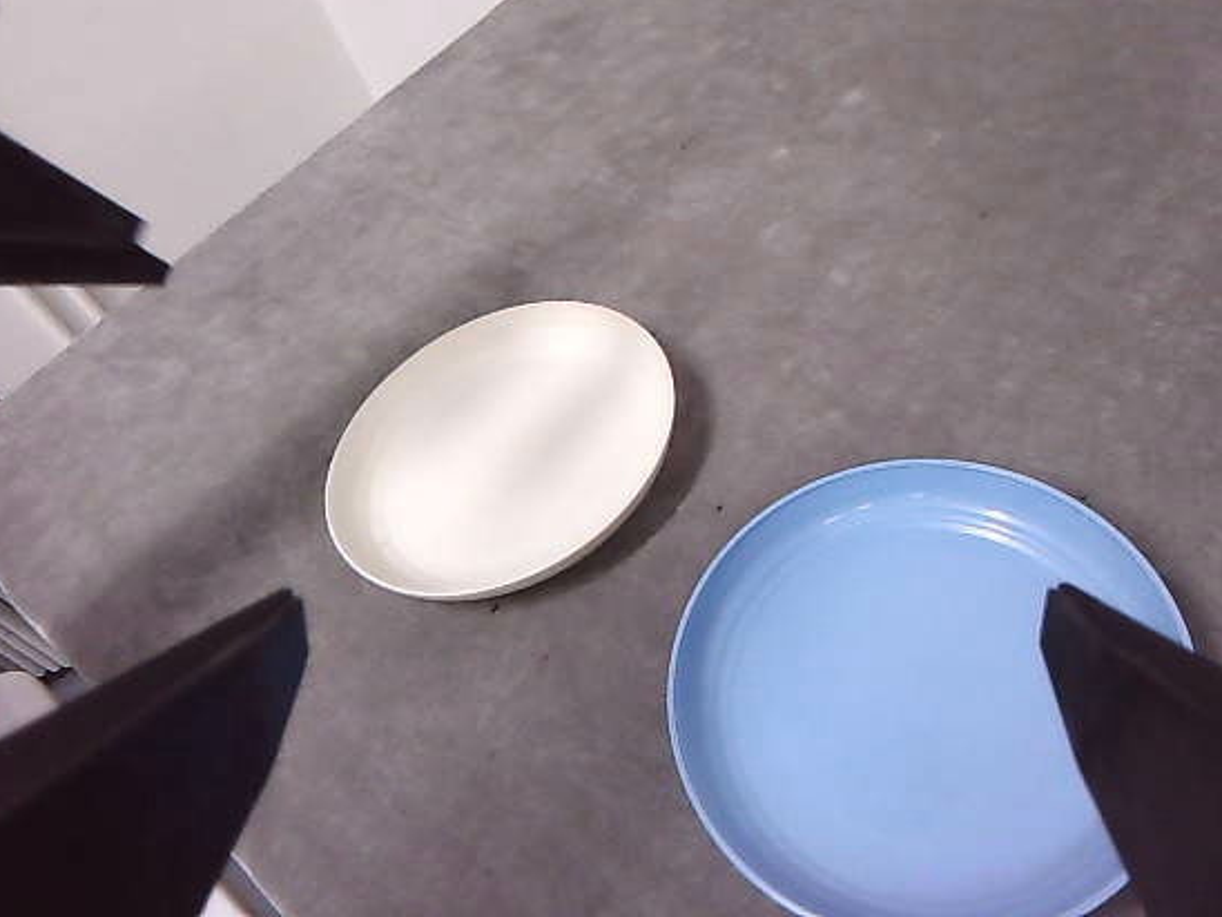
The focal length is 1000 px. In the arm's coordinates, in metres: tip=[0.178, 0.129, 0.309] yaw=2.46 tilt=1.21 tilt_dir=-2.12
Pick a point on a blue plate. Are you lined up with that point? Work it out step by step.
Blue plate: at (924, 683)
Where the gripper would land if lowered straight down: below the picture
Gap right in the picture ≈ 0.014 m
Gap up in the picture ≈ 0.144 m
Picture right, in the arm's axes = (cos(yaw), sin(yaw)) = (cos(2.46), sin(2.46)) = (-0.777, 0.630)
Picture up, in the arm's axes = (-sin(yaw), cos(yaw)) = (-0.630, -0.777)
Move = gap right × picture right + gap up × picture up = 0.014 × (-0.777, 0.630) + 0.144 × (-0.630, -0.777) = (-0.102, -0.103) m
New position = tip + move = (0.178, 0.129) + (-0.102, -0.103) = (0.076, 0.026) m
Distance to move = √((-0.102)² + (-0.103)²) = 0.145 m
Lined up (within 0.02 m)? 0.145 ≥ 0.02, so no
